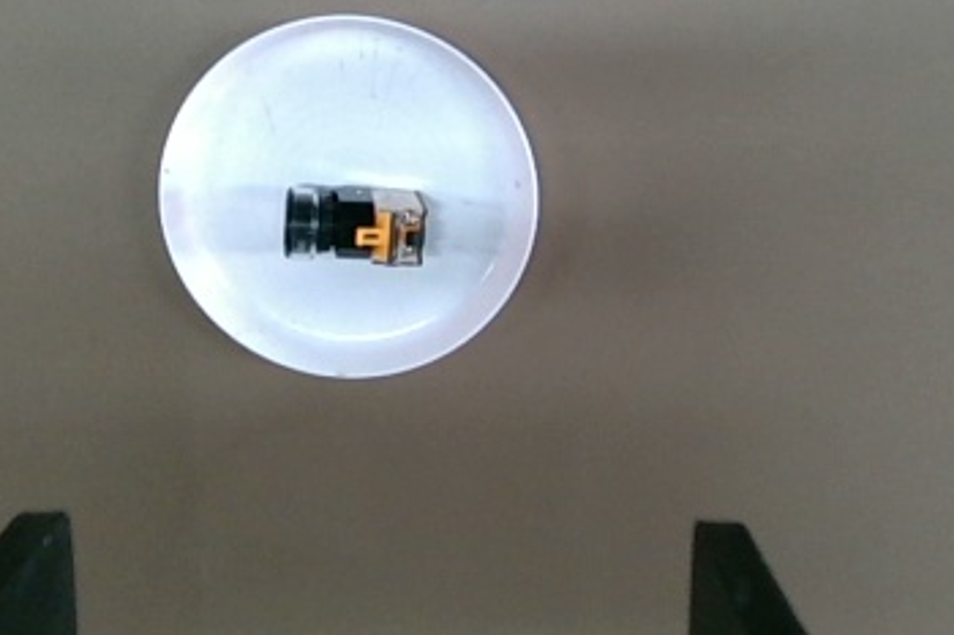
<question>Width of the plate greater than 8.4 cm?</question>
<answer>Yes</answer>
<question>How much distance separates the camera from the plate?</question>
<answer>Maybe 52.1 cm.</answer>
